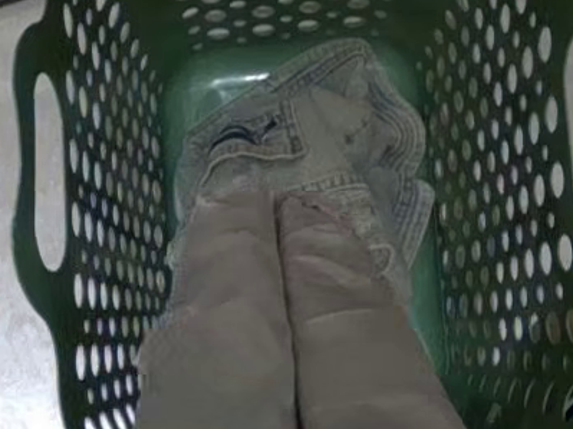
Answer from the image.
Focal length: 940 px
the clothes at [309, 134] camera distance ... 70 centimeters
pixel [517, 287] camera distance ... 58 centimeters
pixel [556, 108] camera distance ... 52 centimeters
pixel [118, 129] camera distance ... 62 centimeters
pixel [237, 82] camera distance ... 79 centimeters
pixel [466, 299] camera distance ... 68 centimeters
